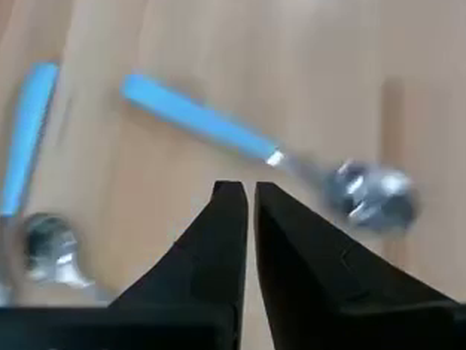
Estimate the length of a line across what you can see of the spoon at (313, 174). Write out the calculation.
Physical span ≈ 13.1 cm
Endpoints: (160, 117), (415, 212)
Span in the image = √((415 − 160)² + (212 − 117)²) = 272 px
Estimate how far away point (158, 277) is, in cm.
6.5
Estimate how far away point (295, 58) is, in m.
0.253
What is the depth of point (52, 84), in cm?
27.4
